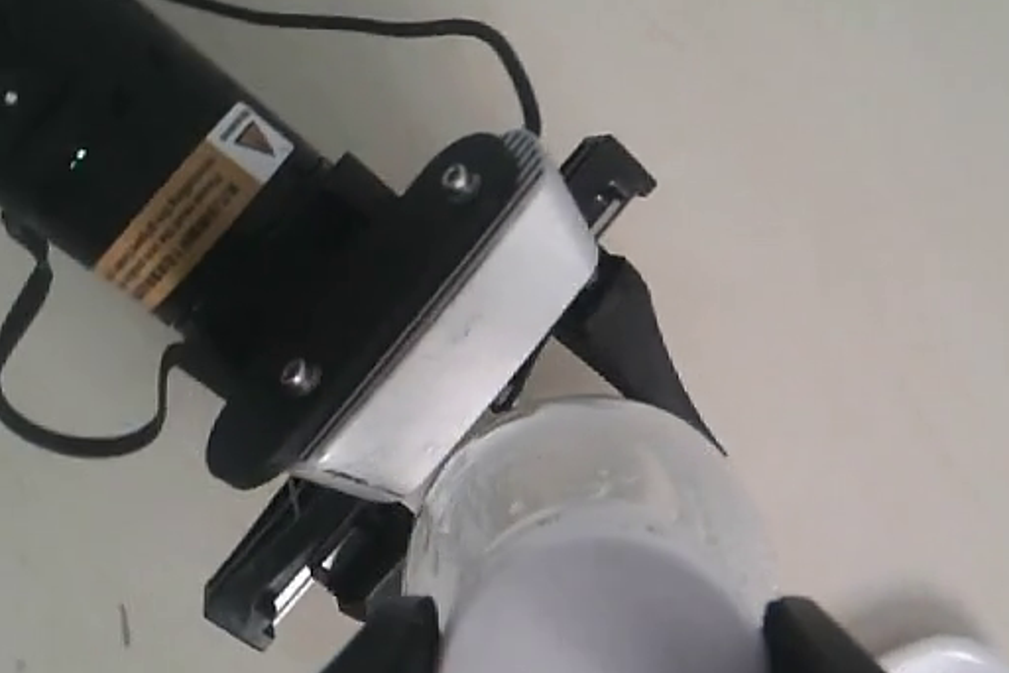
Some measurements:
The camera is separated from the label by 23 cm.
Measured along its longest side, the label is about 5 cm.
